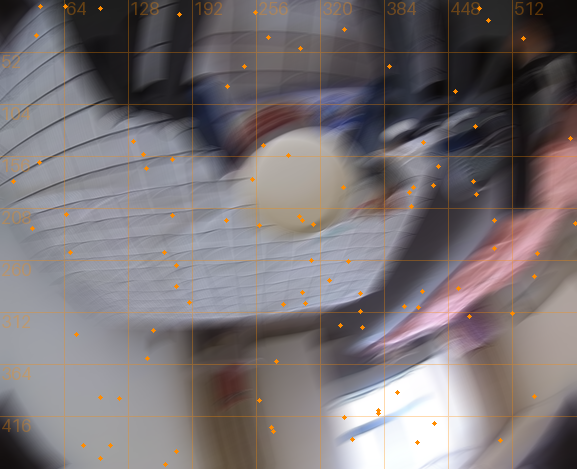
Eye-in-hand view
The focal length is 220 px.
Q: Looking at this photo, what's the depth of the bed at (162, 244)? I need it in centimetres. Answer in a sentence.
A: Measured from the camera, the bed at (162, 244) is 27.5 centimeters away.
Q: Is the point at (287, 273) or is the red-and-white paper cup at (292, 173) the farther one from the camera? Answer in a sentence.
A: Out of the point at (287, 273) and the red-and-white paper cup at (292, 173), the one further from the camera is the point at (287, 273).
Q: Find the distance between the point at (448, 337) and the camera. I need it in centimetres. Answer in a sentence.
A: The point at (448, 337) sits 143.2 centimeters from the camera.
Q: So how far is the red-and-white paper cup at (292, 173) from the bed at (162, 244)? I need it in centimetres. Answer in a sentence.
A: The Euclidean distance from the red-and-white paper cup at (292, 173) to the bed at (162, 244) measures 26.0 centimeters.
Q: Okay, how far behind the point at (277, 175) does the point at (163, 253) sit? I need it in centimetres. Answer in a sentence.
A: From the camera, the point at (163, 253) is more distant than the point at (277, 175) by 19.4 centimeters.
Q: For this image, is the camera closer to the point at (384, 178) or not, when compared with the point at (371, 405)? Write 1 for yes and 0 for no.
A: 1
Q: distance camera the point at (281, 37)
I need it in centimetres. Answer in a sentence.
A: The depth of the point at (281, 37) is 14.1 centimeters.
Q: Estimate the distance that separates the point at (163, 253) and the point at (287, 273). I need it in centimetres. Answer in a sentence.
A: distance from the point at (163, 253) to the point at (287, 273) is roughly 21.4 centimeters
